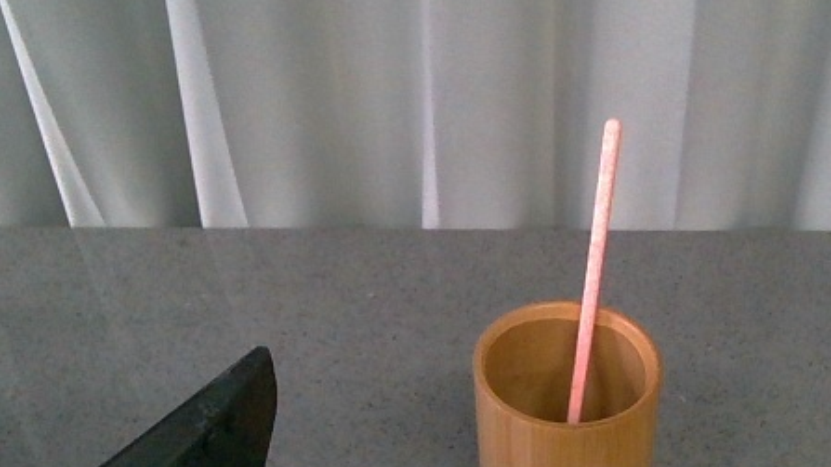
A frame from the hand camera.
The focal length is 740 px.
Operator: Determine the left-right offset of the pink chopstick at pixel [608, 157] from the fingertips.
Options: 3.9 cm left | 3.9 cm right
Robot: 3.9 cm right
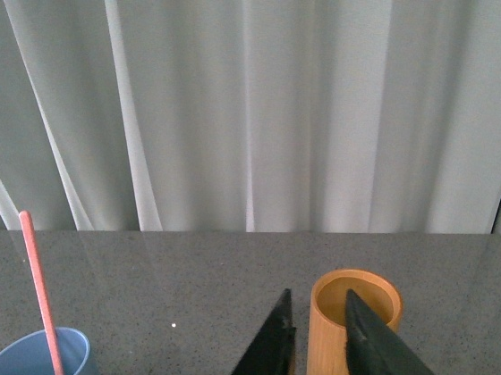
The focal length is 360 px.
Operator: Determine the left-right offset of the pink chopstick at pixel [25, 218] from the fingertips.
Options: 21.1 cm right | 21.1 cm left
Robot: 21.1 cm left
